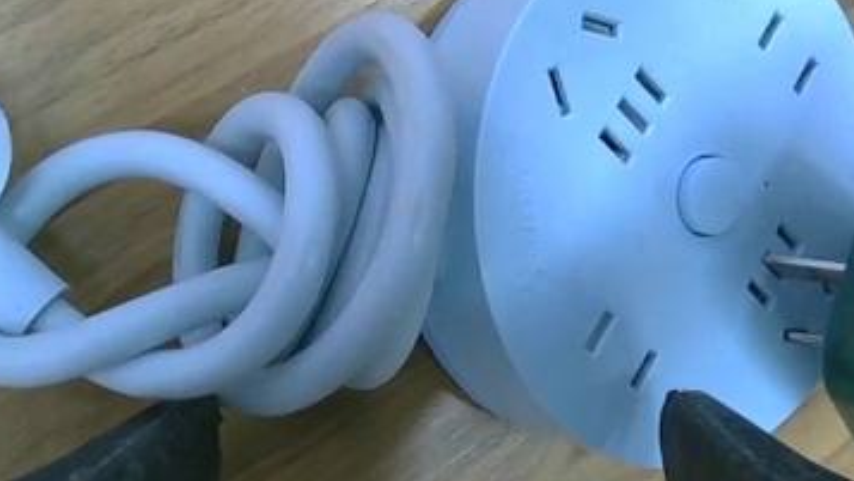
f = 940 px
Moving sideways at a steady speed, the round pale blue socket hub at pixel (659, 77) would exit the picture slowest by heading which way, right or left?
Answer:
left
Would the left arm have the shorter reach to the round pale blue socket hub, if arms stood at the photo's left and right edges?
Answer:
no
